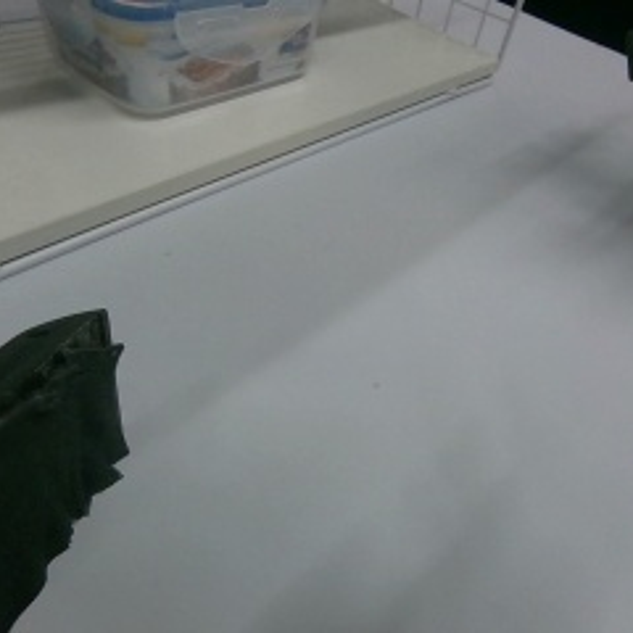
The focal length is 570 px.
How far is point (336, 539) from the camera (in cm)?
15.2
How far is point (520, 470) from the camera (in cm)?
17.7
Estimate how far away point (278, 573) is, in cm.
14.3
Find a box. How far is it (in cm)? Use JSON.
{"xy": [172, 54], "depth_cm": 23.6}
